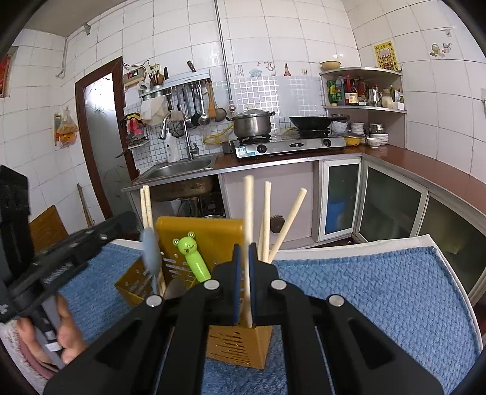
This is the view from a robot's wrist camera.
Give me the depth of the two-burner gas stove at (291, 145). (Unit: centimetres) around 102.5 centimetres
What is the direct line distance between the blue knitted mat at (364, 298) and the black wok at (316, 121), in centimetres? around 109.5 centimetres
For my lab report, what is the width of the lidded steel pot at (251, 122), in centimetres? around 23.0 centimetres
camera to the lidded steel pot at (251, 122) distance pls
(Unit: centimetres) around 106.1 centimetres
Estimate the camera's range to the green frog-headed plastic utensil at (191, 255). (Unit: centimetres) around 16.9 centimetres
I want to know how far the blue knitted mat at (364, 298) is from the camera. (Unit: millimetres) around 217 millimetres
